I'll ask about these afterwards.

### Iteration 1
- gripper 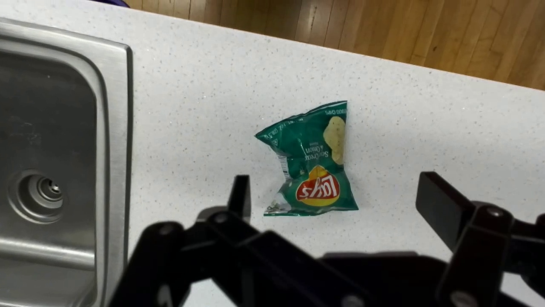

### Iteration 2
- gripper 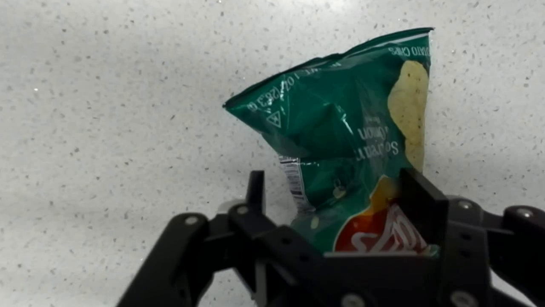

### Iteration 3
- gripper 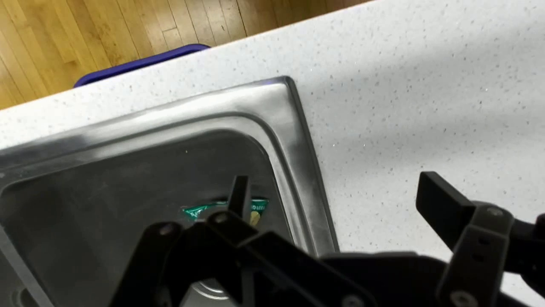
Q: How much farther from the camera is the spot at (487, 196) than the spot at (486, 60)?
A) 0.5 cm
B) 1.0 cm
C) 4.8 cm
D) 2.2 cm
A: C
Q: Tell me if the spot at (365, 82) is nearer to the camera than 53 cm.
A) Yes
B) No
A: A
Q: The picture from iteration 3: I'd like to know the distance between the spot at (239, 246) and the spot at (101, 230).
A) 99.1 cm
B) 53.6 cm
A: B
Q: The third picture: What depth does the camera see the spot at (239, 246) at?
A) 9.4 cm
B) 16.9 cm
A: A
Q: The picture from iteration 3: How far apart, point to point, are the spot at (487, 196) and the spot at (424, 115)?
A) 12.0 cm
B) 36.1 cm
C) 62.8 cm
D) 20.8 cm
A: A
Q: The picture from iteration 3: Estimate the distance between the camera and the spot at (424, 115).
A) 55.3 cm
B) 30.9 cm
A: B
